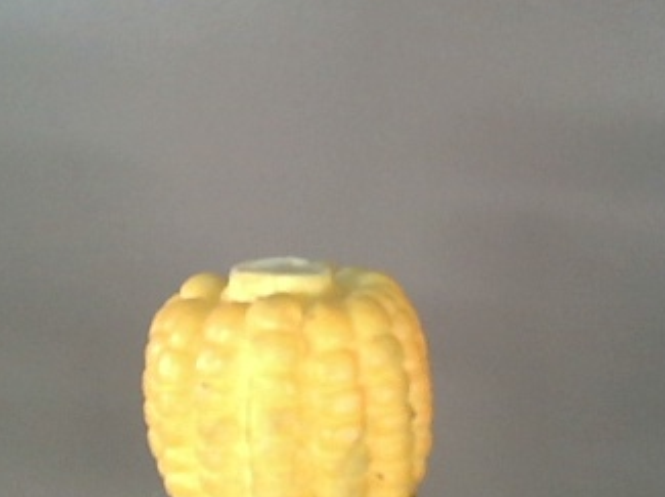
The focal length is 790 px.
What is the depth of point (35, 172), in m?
0.38
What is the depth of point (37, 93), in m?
0.37
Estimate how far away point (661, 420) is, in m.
0.38
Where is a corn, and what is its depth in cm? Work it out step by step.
Position in the image: (285, 375)
Opposite edges: (164, 479), (420, 479)
Apparent span = 420 − 164 = 256 px
Real span ≈ 3.9 cm
Depth = focal length × real span ÷ apparent span = 790 × 3.9 ÷ 256 = 12.0 cm
